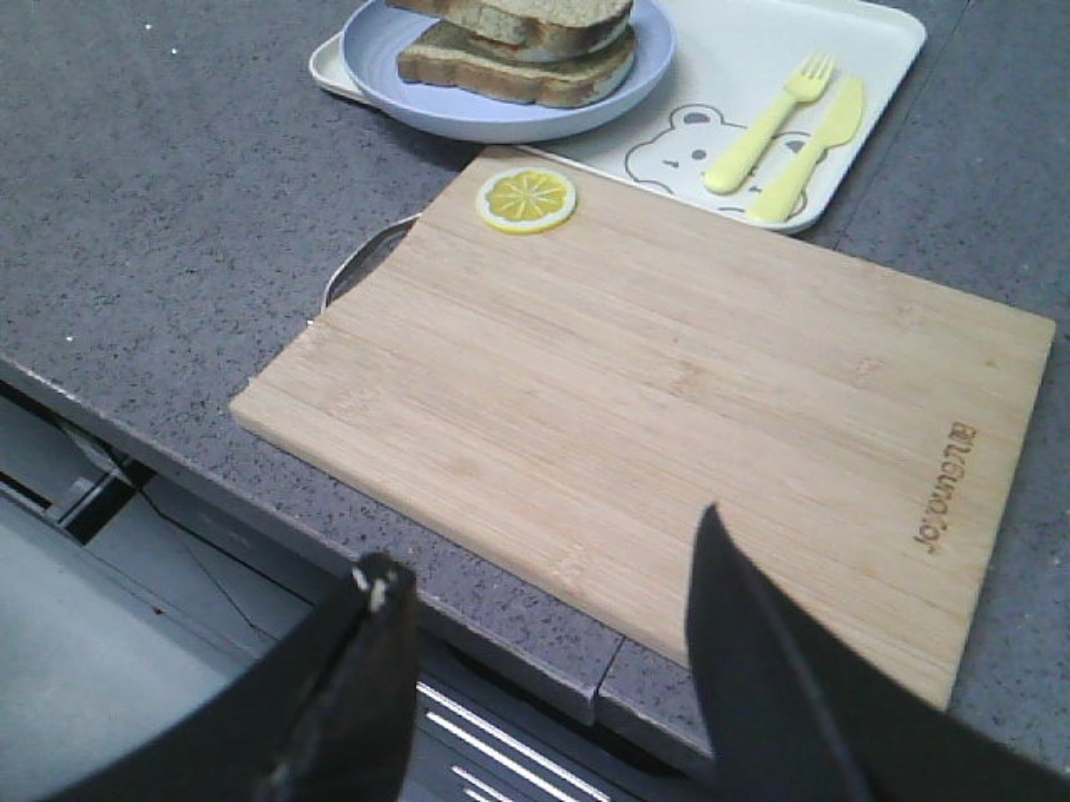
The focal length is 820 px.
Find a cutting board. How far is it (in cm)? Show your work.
Position in the image: (552, 393)
Opposite edges: (320, 317), (995, 533)
Span in pixels = sqrt((995 - 320)**2 + (533 - 317)**2) = 709 px
True span ~ 32.5 cm
Depth = focal length * true span / span in pixels = 820 * 32.5 / 709 = 37.6 cm
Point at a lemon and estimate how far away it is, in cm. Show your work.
Position in the image: (525, 199)
Opposite edges: (477, 200), (575, 200)
Span in pixels = 575 - 477 = 98 px
True span ~ 5.7 cm
Depth = focal length * true span / span in pixels = 820 * 5.7 / 98 = 47.7 cm
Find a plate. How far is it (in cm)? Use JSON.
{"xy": [377, 32], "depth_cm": 57.9}
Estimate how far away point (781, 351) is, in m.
0.399
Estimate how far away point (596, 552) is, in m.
0.339
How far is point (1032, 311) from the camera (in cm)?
43.0
